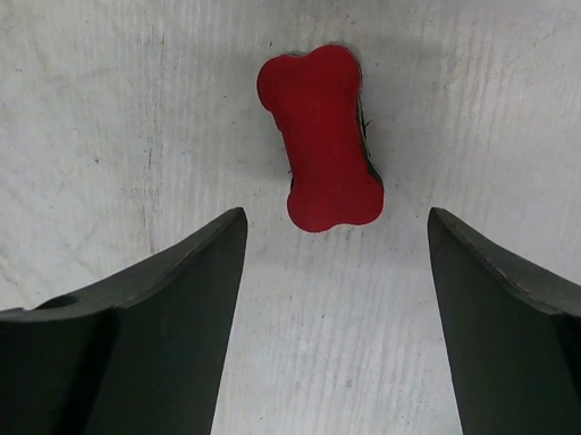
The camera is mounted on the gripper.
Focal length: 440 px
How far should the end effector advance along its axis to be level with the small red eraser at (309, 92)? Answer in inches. 1.7 inches
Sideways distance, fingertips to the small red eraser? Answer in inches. Left 0.4 inches
